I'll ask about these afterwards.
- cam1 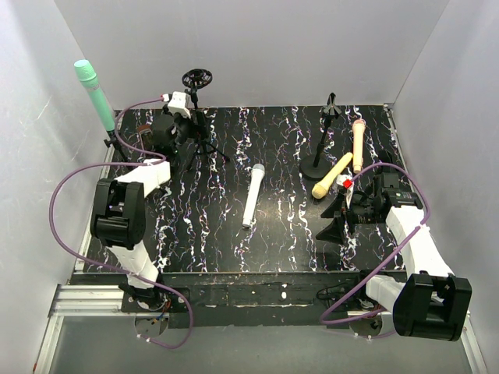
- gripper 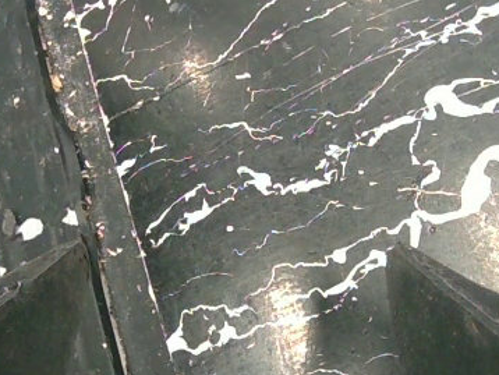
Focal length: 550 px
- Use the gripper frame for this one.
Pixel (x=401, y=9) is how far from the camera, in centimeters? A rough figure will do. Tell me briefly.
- Measured from the camera, pixel (x=401, y=9) is 29 centimeters away.
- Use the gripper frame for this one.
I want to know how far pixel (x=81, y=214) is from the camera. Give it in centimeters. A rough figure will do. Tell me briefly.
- The camera sees pixel (x=81, y=214) at a depth of 33 centimeters.
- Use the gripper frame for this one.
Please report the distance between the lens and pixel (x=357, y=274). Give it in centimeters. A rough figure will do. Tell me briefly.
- The range from the camera to pixel (x=357, y=274) is 27 centimeters.
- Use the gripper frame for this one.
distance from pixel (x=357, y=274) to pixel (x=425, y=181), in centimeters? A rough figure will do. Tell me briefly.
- A string stretched from pixel (x=357, y=274) to pixel (x=425, y=181) would measure 6 centimeters.
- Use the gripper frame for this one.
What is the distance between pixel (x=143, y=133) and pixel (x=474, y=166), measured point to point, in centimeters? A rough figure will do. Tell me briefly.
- The distance separating pixel (x=143, y=133) and pixel (x=474, y=166) is roughly 18 centimeters.
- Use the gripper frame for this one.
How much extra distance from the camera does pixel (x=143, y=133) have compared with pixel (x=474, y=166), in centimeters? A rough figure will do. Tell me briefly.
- Depth-wise, pixel (x=143, y=133) exceeds pixel (x=474, y=166) by 6 centimeters.
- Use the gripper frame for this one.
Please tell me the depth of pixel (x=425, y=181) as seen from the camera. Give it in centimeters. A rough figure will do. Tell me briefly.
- Pixel (x=425, y=181) has a depth from the camera of 26 centimeters.
